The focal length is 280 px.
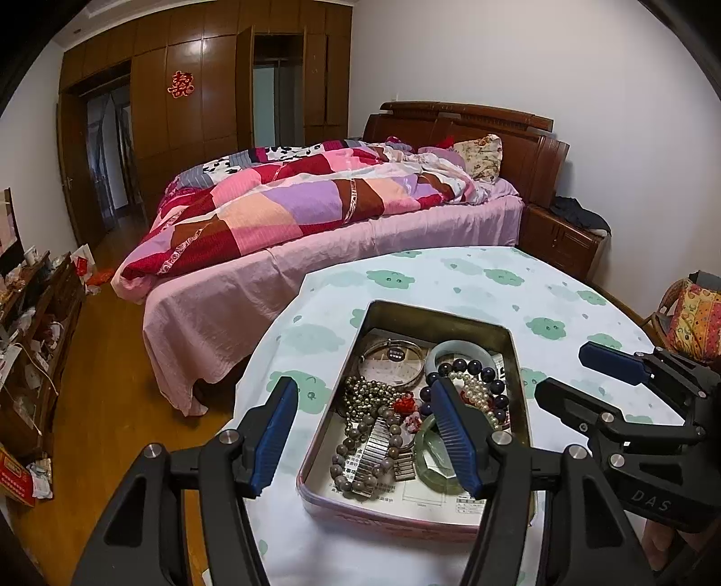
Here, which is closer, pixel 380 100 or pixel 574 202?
pixel 574 202

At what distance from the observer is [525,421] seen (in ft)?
0.551

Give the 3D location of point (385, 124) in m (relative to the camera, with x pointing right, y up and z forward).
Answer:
(0.213, 1.820, 2.260)

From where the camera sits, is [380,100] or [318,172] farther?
[380,100]

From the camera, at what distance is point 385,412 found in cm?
20.2

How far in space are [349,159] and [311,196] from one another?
493 millimetres

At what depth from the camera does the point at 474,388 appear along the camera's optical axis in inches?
8.30

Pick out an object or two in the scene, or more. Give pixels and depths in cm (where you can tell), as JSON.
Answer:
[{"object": "green bangle", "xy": [431, 464]}, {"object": "silver bangle", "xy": [392, 356]}, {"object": "metal watch band", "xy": [376, 444]}, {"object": "nightstand", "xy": [563, 235], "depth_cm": 122.7}, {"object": "bed", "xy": [316, 217], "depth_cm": 84.0}, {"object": "pale jade bangle", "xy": [455, 350]}]

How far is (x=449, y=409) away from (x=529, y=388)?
21.2cm

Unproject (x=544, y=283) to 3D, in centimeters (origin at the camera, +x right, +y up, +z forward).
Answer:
(30.2, 4.5, 39.2)

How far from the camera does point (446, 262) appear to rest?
42.5 cm

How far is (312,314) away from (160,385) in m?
0.715

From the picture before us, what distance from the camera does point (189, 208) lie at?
901 mm

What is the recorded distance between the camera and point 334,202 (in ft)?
2.864

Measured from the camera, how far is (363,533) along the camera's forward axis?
0.448 ft

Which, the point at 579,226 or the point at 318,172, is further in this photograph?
the point at 579,226

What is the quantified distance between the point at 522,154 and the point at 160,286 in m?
1.971

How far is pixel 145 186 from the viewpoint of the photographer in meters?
2.022
